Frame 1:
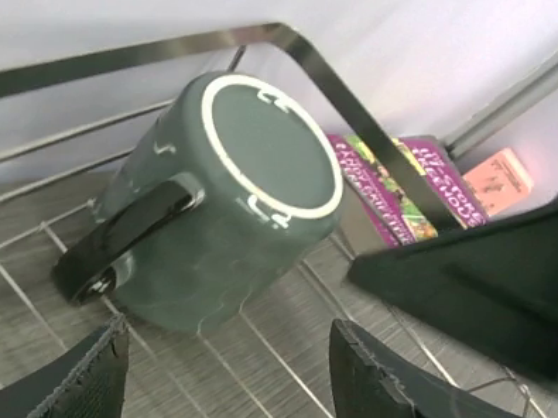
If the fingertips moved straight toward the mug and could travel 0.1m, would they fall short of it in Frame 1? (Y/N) N
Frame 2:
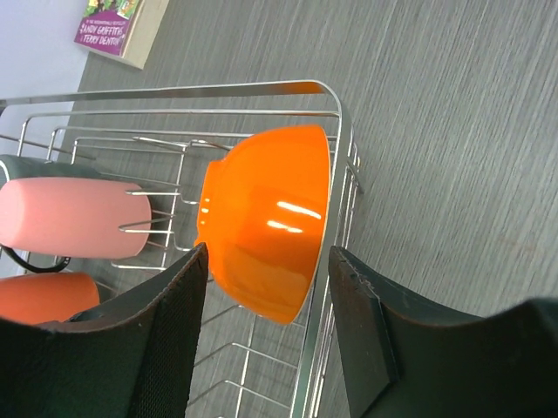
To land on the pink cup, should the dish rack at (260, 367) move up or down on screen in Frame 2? up
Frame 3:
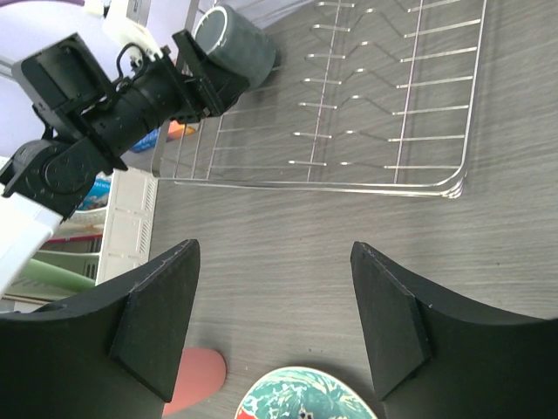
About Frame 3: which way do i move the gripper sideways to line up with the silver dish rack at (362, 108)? right
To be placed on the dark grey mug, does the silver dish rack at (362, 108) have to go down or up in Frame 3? up
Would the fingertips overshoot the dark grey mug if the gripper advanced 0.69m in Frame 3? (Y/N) Y
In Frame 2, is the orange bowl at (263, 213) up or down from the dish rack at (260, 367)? up
